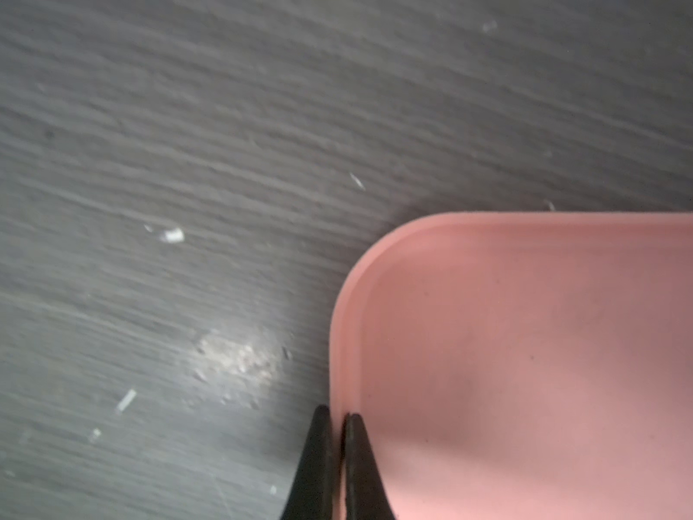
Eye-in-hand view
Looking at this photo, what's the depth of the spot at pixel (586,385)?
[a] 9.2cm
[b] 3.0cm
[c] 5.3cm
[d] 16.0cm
a
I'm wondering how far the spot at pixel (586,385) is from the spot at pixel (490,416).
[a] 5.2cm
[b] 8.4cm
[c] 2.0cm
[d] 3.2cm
d
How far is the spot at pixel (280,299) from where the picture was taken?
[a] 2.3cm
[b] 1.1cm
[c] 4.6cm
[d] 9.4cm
d
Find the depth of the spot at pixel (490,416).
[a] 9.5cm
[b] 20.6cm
a
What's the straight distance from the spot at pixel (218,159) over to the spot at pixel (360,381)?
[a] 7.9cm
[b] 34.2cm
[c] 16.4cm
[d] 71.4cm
a
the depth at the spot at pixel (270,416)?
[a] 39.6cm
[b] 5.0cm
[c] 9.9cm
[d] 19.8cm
c
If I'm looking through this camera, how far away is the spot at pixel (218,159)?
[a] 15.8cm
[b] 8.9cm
b
